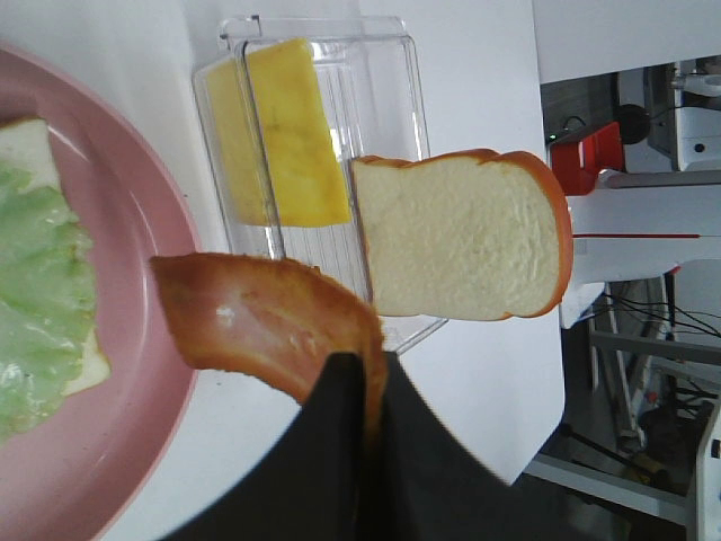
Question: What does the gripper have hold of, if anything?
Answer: It is holding a thin, brownish-orange slice that looks like ham.

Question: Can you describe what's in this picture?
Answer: A dark gripper holds a brown, ham-like slice over a white table with a pink plate of bread and lettuce, and a clear container with yellow slices and a piece of bread.

Question: Find the distance between the spot at pixel column 292, row 441 and the lettuce at pixel column 39, row 293. Tell me briefly.
Answer: I'd say 16.4 centimetres.

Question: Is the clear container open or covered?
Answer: The clear container is open at the top.

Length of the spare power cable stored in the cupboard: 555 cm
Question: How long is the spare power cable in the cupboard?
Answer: 555 cm

